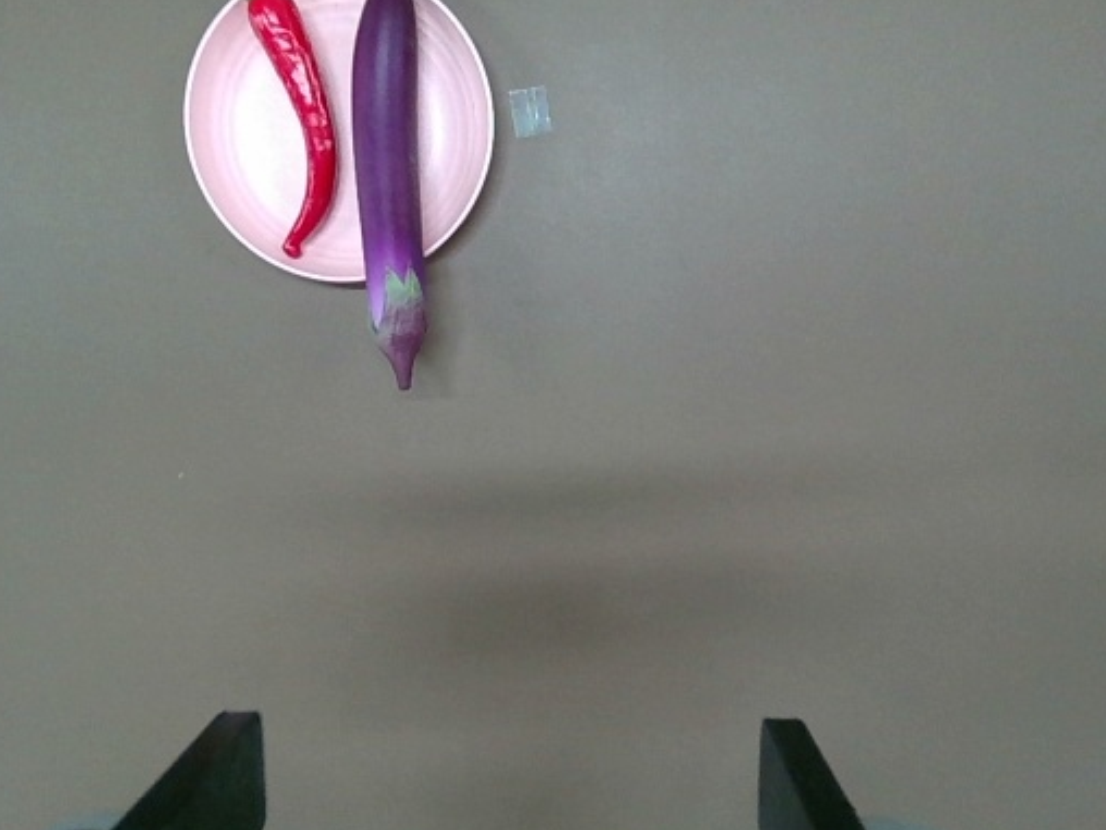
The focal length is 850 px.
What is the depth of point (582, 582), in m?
0.597
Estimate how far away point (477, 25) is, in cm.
54.7
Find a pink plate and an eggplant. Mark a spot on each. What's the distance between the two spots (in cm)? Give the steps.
Pink plate: at (244, 138), depth ≈ 55.4 cm
Eggplant: at (384, 44), depth ≈ 50.6 cm
Offset across the image ≈ 11.0 cm
Depth offset = 55.4 - 50.6 = 4.8 cm
Distance = sqrt(offset across the image^2 + depth offset^2) = sqrt(11.0^2 + 4.8^2) = 12.0 cm
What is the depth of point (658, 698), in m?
0.608
